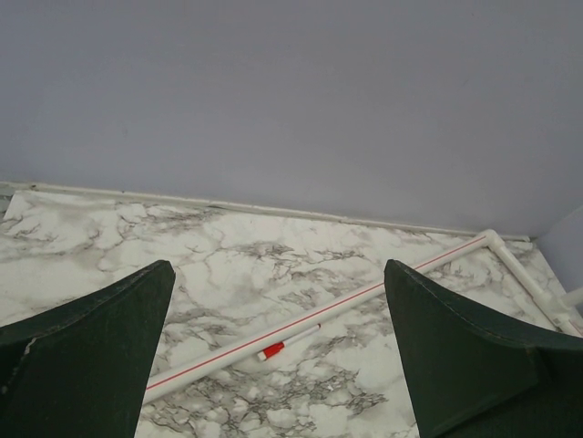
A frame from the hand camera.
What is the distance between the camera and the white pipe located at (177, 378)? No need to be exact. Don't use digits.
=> Four hundred twenty-six millimetres.
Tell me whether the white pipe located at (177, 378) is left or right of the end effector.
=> Left.
